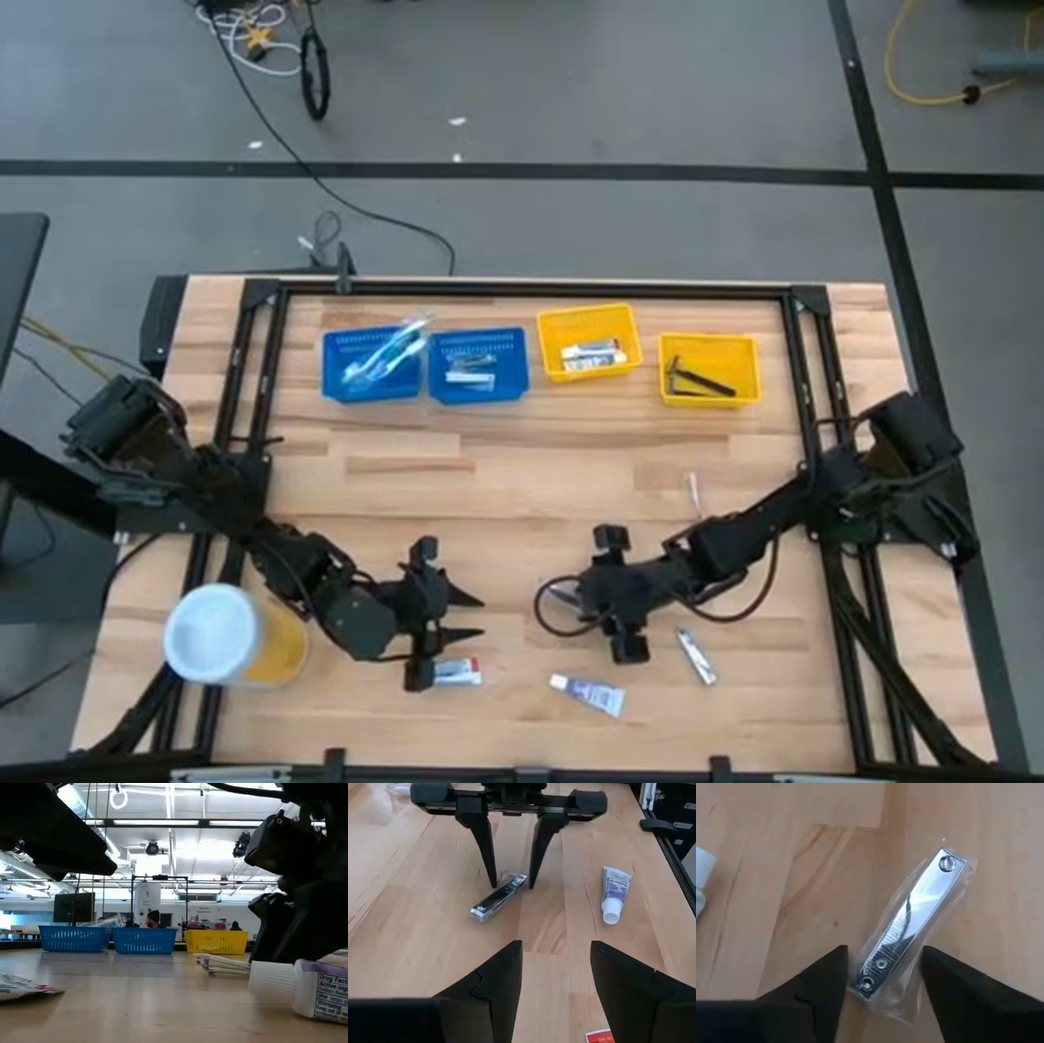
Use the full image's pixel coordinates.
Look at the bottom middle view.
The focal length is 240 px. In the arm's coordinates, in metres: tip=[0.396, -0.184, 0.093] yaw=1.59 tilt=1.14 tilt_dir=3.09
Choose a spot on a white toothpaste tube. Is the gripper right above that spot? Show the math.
White toothpaste tube: at (616, 893)
Going straight down, the gripper lands at: (530, 1026)
Offset right in the image ~ 0.080 m
Offset up in the image ~ 0.121 m
Image right, in the arm's axes = (cos(yaw), sin(yaw)) = (cos(1.59), sin(1.59)) = (-0.019, 1.000)
Image up, in the arm's axes = (-sin(yaw), cos(yaw)) = (-1.000, -0.019)
Move = offset right * image right + offset up * image up = 0.080 * (-0.019, 1.000) + 0.121 * (-1.000, -0.019) = (-0.123, 0.078) m
Goal = tip + move = (0.396, -0.184) + (-0.123, 0.078) = (0.273, -0.106) m
Length of the move = sqrt((-0.123)**2 + 0.078**2) = 0.146 m
Lined up (within 0.02 m)? 0.146 >= 0.02, so no
